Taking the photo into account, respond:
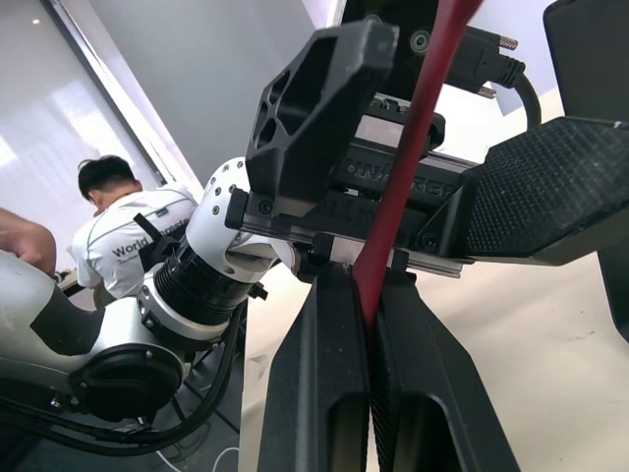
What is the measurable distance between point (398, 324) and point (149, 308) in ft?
0.738

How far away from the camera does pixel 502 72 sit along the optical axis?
0.141 meters

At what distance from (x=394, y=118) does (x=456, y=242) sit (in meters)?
0.044

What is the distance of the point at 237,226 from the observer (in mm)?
118

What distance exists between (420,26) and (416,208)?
5.8cm

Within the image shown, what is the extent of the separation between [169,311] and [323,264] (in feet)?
0.541

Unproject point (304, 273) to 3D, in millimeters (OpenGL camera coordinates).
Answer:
(-3, -13, -121)

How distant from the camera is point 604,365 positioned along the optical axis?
7.81 inches

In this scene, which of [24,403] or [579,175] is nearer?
[579,175]

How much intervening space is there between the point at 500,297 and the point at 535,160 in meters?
0.237

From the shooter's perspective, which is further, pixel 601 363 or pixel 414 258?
pixel 601 363

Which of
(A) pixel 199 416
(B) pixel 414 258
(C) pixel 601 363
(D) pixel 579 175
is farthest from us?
(A) pixel 199 416

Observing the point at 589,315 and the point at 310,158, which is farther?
the point at 589,315

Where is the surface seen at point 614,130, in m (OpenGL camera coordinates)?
(0.049, 0.017, -0.062)

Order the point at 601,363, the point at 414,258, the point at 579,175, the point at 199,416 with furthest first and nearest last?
the point at 199,416
the point at 601,363
the point at 414,258
the point at 579,175

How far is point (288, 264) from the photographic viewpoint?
0.130m

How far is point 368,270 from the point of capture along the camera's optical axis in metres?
0.073

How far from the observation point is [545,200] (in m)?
0.069

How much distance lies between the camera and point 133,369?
239mm

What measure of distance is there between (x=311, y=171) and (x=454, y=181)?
0.188ft

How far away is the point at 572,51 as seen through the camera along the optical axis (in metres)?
0.137

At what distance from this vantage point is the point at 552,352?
220 millimetres

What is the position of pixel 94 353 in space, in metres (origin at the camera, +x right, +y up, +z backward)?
(-0.139, -0.075, -0.241)
